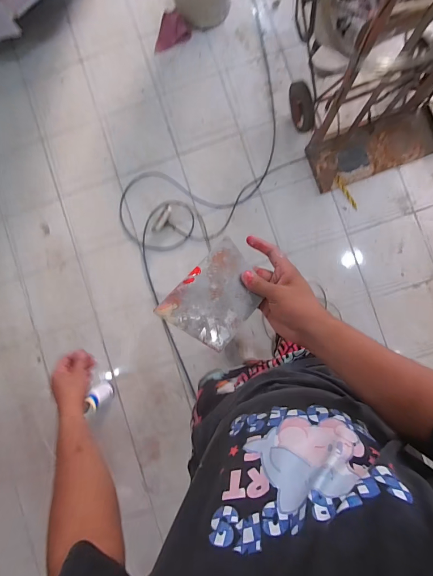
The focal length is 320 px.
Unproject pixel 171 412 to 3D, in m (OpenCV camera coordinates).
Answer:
(-0.214, 0.594, 1.502)

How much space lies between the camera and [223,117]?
1.49 meters

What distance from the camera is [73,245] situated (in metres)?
1.57

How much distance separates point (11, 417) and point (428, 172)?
7.509 ft

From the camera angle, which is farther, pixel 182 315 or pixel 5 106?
pixel 5 106

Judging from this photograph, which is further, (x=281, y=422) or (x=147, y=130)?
(x=147, y=130)

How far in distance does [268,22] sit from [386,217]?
3.638 ft

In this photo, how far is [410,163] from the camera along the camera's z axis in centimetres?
150.4

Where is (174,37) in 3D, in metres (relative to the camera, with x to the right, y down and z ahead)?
(-0.207, -1.230, 1.549)

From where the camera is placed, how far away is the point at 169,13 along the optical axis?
1.55m

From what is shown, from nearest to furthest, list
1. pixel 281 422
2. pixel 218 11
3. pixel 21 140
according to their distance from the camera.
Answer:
pixel 281 422 < pixel 218 11 < pixel 21 140

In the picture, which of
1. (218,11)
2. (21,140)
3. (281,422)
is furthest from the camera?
(21,140)

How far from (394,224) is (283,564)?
150.5 cm

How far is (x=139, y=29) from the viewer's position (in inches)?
62.17

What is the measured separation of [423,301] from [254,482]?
1.44m

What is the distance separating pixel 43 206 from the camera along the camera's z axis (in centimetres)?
158.2

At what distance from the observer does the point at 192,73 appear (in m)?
1.53

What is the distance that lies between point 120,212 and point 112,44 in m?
0.87

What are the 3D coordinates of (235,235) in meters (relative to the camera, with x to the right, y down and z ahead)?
(0.089, -0.246, 1.480)

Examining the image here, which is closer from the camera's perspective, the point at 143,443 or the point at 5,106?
the point at 143,443

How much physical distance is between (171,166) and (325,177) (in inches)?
28.43

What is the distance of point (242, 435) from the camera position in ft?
1.23

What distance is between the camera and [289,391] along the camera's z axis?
0.47 meters
